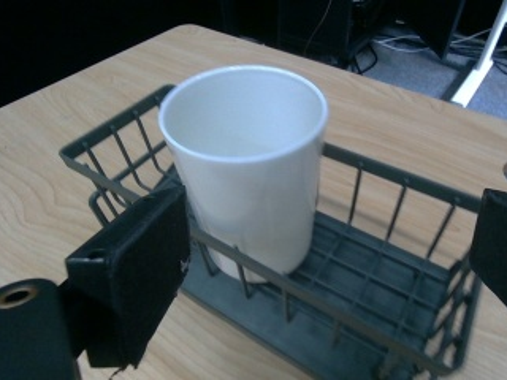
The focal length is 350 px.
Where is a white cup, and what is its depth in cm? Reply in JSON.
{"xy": [243, 114], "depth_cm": 19.1}
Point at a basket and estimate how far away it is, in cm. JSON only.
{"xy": [374, 336], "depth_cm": 13.4}
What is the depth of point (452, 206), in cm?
18.5
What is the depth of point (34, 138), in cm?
36.9
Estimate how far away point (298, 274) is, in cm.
22.3
